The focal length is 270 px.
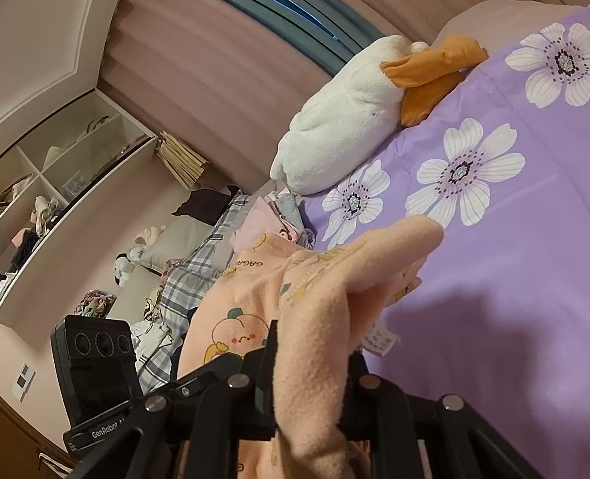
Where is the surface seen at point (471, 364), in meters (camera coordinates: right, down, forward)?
(0.153, 0.105, 0.181)

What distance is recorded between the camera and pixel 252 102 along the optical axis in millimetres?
1480

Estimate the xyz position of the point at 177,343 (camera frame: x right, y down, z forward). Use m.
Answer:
(-0.468, 0.403, 0.952)

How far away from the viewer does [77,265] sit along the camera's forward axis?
1339 mm

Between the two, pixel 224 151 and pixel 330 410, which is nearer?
pixel 330 410

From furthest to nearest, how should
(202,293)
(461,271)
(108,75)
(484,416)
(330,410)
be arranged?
1. (108,75)
2. (202,293)
3. (461,271)
4. (484,416)
5. (330,410)

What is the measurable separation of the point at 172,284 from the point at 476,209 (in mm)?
1221

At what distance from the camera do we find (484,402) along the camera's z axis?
0.147 meters

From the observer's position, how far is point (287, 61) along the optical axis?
48.37 inches

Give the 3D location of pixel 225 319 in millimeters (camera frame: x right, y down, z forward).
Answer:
(-43, 48, 157)

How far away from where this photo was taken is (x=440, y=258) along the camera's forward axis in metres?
0.309

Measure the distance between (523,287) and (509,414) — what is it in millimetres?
115

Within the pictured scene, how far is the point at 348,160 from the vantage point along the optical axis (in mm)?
627

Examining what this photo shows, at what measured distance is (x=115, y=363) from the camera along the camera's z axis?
173mm

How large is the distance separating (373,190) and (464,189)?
271mm

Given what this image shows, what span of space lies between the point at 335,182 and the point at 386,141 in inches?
7.23

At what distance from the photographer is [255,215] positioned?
33.67 inches

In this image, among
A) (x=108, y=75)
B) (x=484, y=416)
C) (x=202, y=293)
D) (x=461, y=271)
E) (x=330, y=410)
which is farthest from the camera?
(x=108, y=75)

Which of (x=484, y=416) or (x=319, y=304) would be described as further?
(x=484, y=416)

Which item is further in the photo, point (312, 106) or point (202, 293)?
point (202, 293)

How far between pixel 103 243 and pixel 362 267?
1.916 meters

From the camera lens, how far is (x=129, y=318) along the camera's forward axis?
1.164 meters

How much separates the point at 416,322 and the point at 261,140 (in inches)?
62.93
